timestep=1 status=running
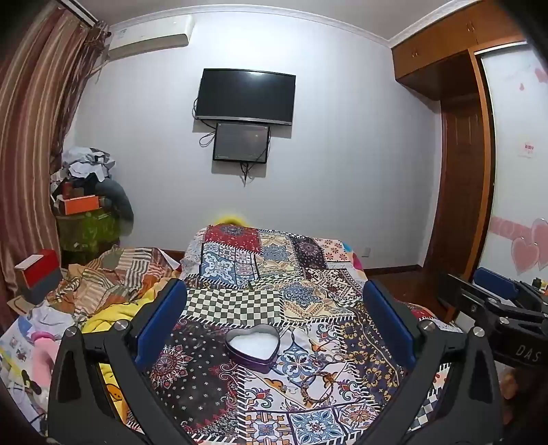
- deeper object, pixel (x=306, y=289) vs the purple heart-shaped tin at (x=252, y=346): Pixel (x=306, y=289)
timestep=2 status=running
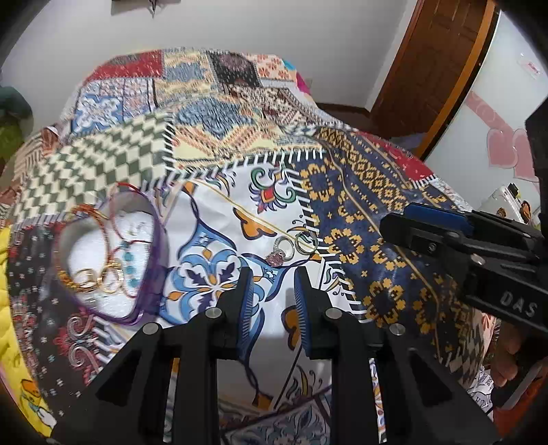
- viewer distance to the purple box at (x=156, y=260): 12.1 cm
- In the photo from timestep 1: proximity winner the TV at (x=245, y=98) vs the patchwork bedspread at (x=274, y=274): The patchwork bedspread
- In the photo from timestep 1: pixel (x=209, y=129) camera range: 143.7 cm
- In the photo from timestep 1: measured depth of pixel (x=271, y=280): 65.8 cm
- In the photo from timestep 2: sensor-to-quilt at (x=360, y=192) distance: 22.3 cm
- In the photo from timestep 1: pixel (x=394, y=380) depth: 22.1 cm
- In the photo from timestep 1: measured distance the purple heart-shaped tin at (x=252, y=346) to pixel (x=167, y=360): 15.7 cm
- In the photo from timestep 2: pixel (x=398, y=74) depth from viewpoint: 132.5 cm
